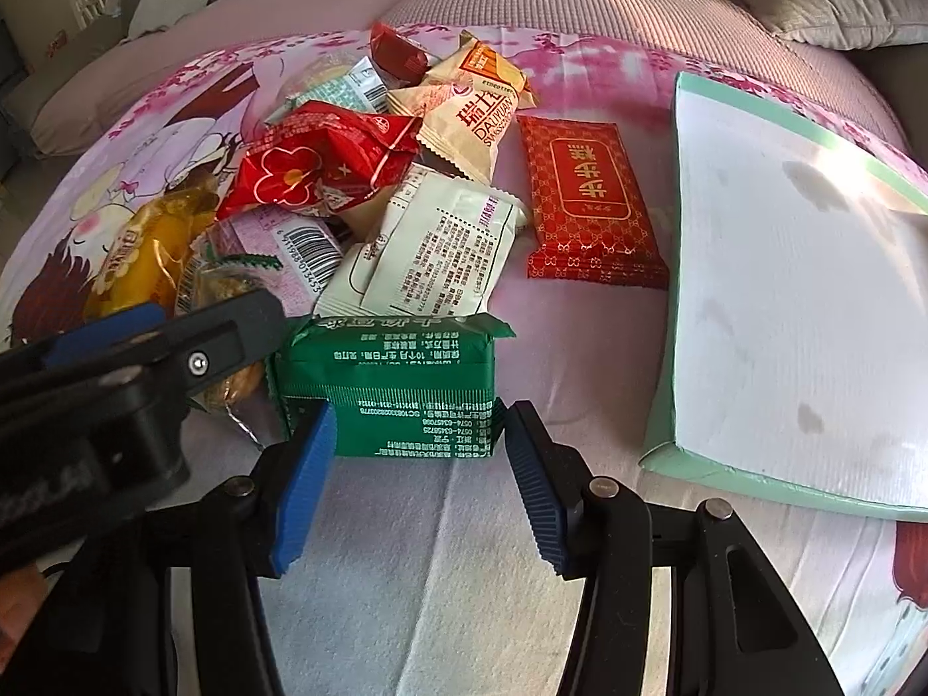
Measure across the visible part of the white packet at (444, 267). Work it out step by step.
Real span: about 4.5 cm
Edges: (376, 237), (492, 289)
Span in the image = sqrt((492 - 376)^2 + (289 - 237)^2) = 127 px
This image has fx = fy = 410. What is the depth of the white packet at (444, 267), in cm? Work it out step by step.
Depth = focal length * real span / span in the image = 410 * 4.5 / 127 = 14.5 cm
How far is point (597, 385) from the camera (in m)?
0.133
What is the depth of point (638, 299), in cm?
14.7
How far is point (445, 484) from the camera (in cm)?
12.6
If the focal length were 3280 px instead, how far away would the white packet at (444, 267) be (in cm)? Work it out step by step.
Depth = focal length * real span / span in the image = 3280 * 4.5 / 127 = 116.2 cm
